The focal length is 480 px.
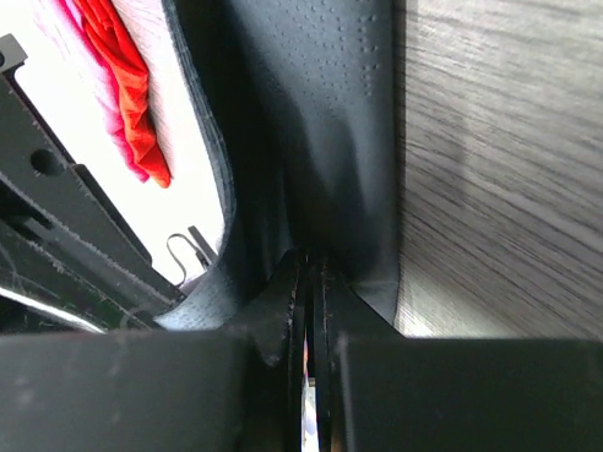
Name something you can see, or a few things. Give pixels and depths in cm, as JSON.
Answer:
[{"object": "sheet", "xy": [321, 56], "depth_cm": 8.8}]

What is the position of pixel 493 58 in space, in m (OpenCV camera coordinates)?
(0.026, -0.023, 0.064)

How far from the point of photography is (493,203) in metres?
0.081

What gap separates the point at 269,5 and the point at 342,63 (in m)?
0.019

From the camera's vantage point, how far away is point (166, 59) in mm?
242

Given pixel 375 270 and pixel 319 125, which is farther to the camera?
pixel 375 270

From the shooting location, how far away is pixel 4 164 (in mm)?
128

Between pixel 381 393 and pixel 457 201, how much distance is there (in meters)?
0.064

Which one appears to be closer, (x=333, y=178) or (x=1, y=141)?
(x=333, y=178)

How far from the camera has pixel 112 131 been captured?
39.3cm

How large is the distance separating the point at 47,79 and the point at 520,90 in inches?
27.16

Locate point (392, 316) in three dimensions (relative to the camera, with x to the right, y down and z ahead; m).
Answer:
(0.028, 0.027, 0.146)

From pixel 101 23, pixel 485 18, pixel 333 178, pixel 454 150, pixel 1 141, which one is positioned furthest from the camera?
pixel 101 23

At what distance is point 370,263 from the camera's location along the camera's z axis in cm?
12.4

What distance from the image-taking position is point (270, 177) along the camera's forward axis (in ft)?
0.418

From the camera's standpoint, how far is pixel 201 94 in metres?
0.110

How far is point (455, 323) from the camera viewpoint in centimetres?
11.8

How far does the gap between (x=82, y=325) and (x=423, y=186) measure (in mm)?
88
